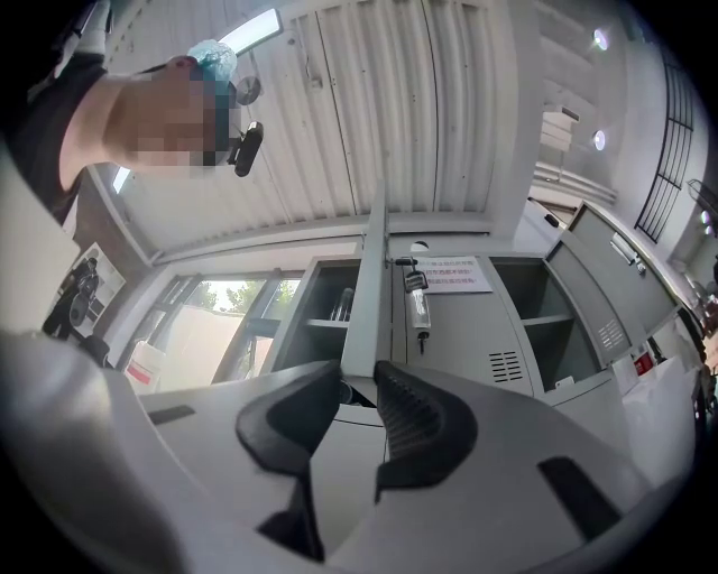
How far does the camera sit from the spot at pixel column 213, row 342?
1.31 metres
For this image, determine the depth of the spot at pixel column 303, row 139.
1.08 metres
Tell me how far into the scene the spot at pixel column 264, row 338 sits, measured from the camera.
1.32 metres
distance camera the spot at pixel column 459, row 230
1.28 metres
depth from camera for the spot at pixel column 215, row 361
1.17 metres
